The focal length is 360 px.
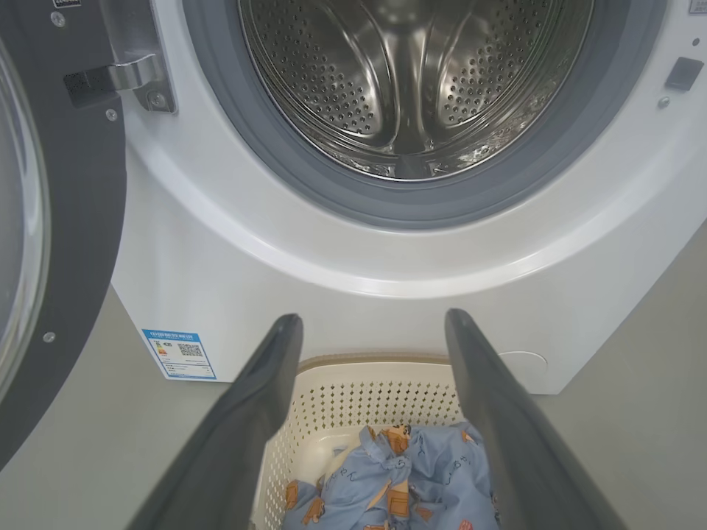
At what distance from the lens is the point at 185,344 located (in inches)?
17.56

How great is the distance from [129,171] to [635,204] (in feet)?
1.41

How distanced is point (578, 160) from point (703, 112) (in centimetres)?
9.5

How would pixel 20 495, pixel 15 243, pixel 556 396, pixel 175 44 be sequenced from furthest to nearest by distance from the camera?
pixel 556 396
pixel 20 495
pixel 175 44
pixel 15 243

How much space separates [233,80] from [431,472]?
1.419 feet

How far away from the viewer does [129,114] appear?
270 mm

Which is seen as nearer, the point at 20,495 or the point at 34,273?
the point at 34,273

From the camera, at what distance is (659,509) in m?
0.43

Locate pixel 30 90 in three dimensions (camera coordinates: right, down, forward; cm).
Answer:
(-15.5, -8.3, 17.6)

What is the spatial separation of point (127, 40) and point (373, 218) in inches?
8.62

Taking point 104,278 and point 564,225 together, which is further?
point 564,225

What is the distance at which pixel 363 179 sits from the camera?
1.116 feet

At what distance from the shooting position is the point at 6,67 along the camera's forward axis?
0.16 meters

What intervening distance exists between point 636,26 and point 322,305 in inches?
13.98

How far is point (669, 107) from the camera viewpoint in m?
0.26

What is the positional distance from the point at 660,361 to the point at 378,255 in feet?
1.94

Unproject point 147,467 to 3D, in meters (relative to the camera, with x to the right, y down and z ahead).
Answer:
(-0.241, 0.238, 0.444)

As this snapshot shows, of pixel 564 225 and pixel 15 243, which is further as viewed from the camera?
pixel 564 225

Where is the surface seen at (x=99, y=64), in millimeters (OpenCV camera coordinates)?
(-151, -120, 219)

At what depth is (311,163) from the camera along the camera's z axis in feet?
1.02

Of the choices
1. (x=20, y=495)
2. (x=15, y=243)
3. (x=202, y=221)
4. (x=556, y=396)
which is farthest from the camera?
(x=556, y=396)

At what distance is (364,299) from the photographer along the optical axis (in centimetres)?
39.1

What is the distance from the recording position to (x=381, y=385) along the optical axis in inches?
17.88
